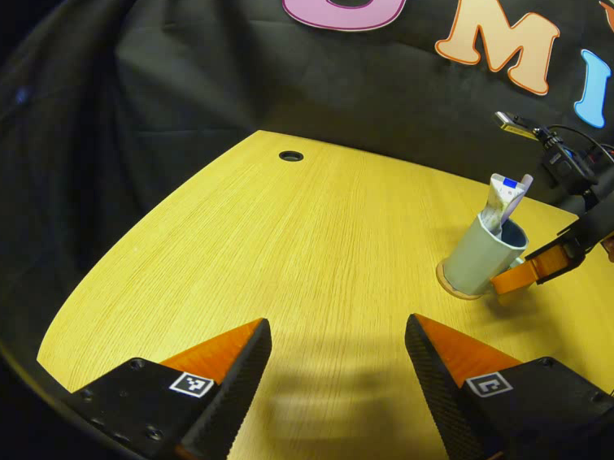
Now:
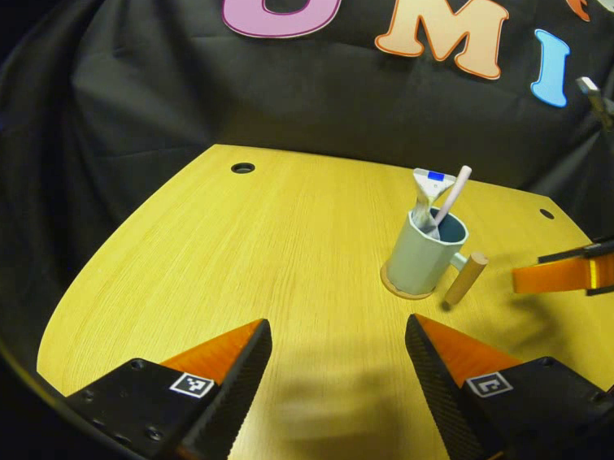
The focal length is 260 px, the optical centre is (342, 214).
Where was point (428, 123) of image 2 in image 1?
[476, 131]
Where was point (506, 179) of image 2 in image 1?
[541, 194]
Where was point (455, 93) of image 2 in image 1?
[504, 104]
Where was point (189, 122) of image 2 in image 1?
[235, 105]
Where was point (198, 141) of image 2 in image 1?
[241, 125]
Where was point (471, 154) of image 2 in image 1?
[512, 165]
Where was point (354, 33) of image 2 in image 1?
[415, 35]
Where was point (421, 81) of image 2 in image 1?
[474, 90]
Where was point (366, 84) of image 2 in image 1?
[421, 86]
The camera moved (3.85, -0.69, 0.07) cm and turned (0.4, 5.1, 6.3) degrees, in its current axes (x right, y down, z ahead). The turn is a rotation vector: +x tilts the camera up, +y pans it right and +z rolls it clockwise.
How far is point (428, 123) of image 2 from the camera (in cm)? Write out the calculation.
Match in image 1: (476, 131)
Lens distortion: too large to triangulate
Depth ≈ 53.5 cm
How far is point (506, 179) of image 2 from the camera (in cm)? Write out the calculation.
Match in image 1: (541, 194)
Lens distortion: too large to triangulate
Depth ≈ 63.1 cm
